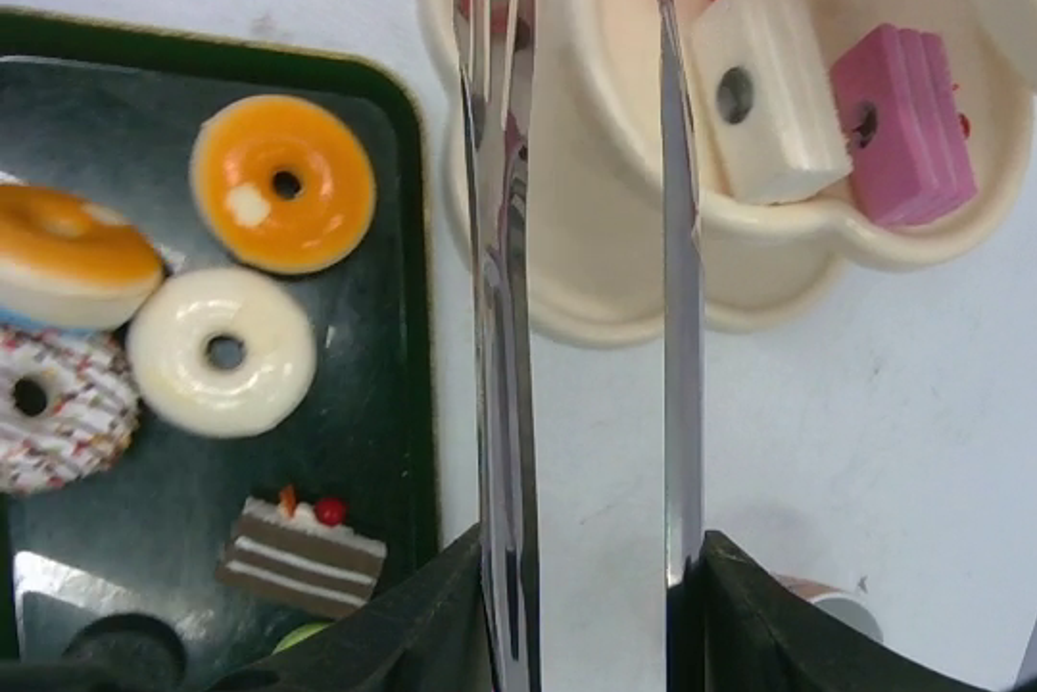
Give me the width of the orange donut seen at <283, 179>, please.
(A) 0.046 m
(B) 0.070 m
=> (B)
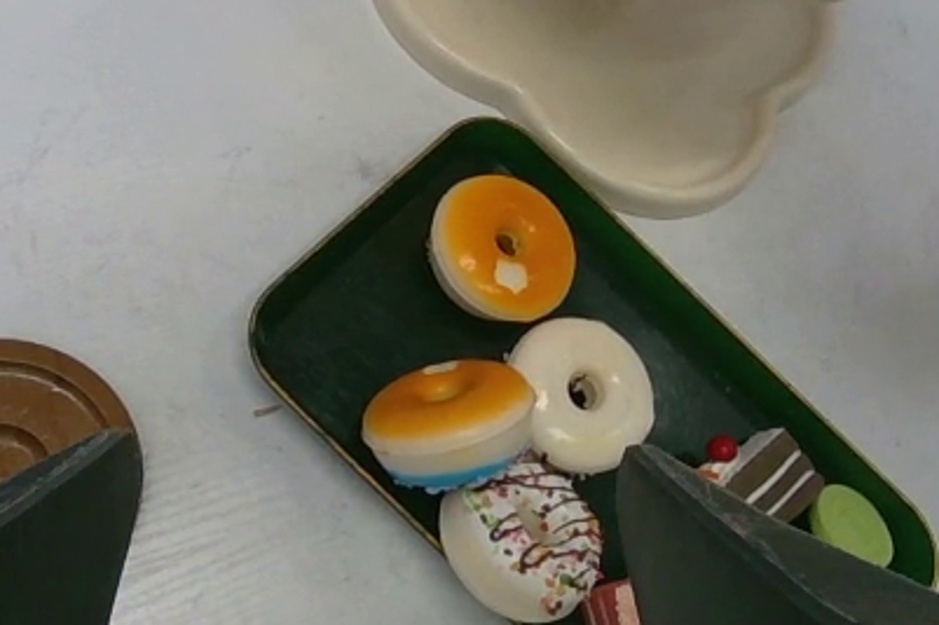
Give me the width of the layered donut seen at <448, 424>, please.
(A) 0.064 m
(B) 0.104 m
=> (A)
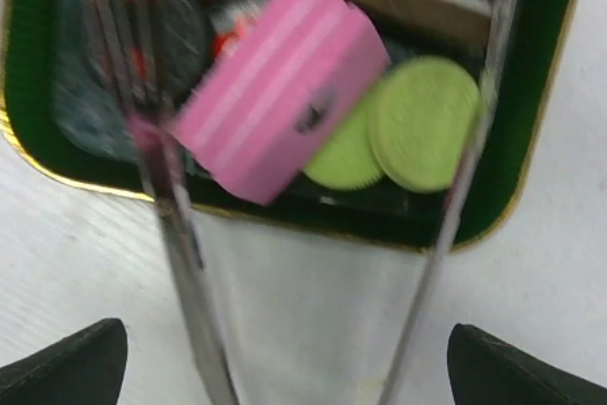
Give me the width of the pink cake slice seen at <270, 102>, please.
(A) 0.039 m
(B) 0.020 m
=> (A)
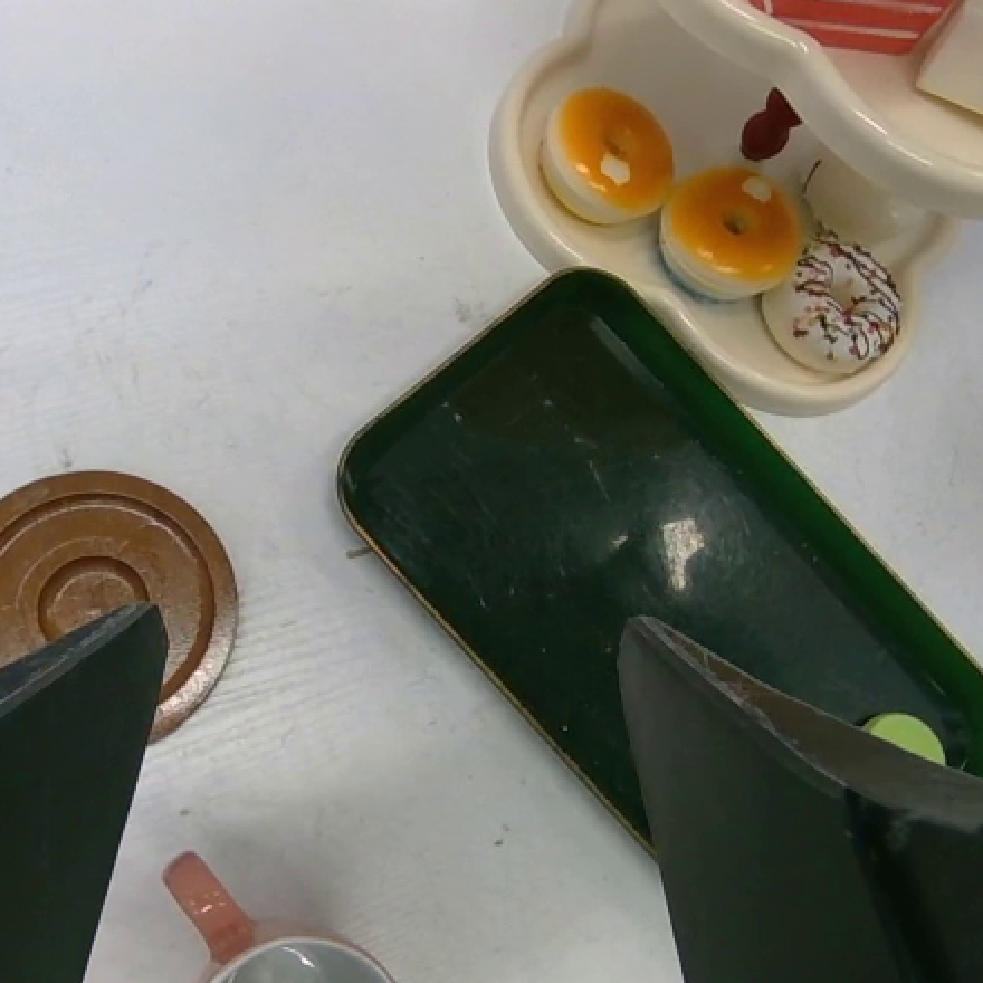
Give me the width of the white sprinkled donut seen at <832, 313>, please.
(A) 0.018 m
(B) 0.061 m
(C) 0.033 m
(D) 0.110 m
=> (B)
